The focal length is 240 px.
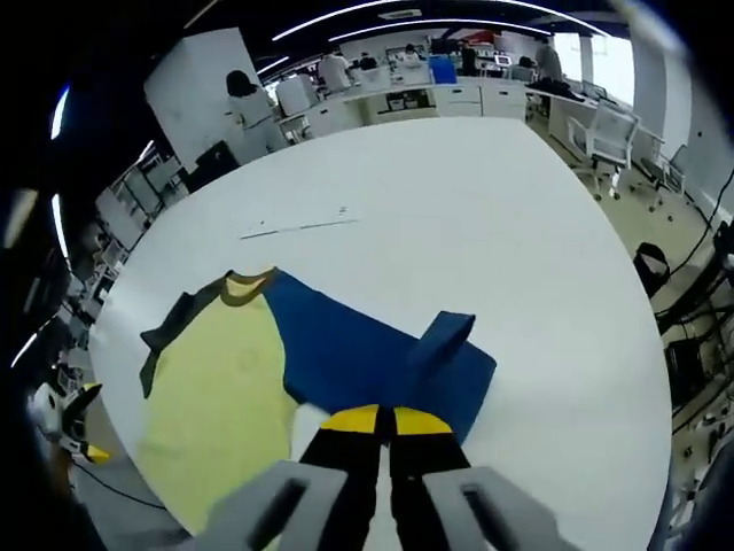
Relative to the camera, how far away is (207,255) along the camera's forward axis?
18.89 inches

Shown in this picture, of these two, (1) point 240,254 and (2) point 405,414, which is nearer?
(2) point 405,414

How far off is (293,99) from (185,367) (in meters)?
2.409

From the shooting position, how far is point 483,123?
584 mm

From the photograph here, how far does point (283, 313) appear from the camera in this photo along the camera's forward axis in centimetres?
29.9

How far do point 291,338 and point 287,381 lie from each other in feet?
0.183

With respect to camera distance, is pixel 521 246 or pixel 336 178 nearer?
pixel 521 246

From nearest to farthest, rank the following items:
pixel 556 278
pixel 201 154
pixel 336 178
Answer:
pixel 556 278 → pixel 336 178 → pixel 201 154

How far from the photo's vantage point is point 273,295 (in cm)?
32.5

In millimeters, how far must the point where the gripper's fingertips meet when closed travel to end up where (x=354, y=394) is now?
104

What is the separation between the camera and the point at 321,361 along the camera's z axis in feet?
0.810

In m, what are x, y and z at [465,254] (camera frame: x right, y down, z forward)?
(0.108, -0.052, 0.293)

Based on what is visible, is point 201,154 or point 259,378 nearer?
point 259,378

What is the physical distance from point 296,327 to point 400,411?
0.697 feet

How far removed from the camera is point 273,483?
47 mm

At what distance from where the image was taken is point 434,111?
3118 millimetres

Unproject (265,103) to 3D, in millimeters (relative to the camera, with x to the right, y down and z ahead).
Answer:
(-1149, -1912, 1641)

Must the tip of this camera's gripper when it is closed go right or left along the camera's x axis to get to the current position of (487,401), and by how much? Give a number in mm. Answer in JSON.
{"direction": "right", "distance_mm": 86}

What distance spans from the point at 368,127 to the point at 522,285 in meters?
0.795

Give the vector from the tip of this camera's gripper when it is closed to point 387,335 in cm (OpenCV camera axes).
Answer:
(-0.5, -1.3, 12.1)

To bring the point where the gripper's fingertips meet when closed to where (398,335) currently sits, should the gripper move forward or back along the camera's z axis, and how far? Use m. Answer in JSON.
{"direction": "forward", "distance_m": 0.118}

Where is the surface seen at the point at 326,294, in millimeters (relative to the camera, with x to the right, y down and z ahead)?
(-70, -1, 308)

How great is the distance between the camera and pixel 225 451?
7.96 inches

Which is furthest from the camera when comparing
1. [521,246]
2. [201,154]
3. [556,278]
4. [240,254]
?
[201,154]

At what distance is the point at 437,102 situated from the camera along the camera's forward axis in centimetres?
148.0

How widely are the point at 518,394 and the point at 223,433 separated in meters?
0.335

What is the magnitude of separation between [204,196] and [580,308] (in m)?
1.340
